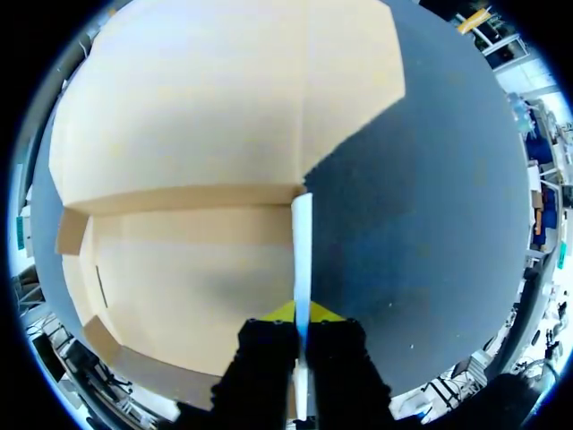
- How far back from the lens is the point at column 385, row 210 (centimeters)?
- About 11.0 centimeters from the camera.
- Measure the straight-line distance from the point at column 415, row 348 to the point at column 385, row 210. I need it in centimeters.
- My estimate is 13.9 centimeters.
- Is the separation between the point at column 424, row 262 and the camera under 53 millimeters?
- no
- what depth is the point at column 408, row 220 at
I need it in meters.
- The point at column 408, row 220 sits about 0.112 meters away.
